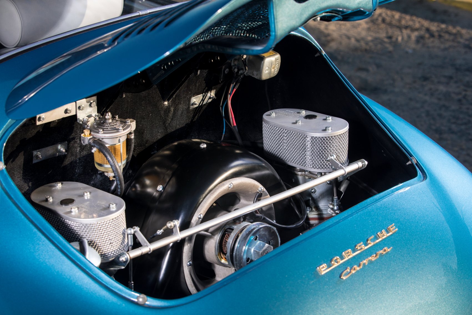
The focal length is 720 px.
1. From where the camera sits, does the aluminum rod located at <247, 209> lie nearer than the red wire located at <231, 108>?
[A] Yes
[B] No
[A] Yes
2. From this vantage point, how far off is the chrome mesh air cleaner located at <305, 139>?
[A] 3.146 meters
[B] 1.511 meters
[B] 1.511 meters
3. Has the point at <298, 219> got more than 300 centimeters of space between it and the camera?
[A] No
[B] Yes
[A] No
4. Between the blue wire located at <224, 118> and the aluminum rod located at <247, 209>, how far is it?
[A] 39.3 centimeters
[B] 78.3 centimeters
[A] 39.3 centimeters
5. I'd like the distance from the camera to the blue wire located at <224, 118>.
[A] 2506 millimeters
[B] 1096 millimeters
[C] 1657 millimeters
[C] 1657 millimeters
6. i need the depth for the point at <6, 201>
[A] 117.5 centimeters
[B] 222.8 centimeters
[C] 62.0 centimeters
[A] 117.5 centimeters
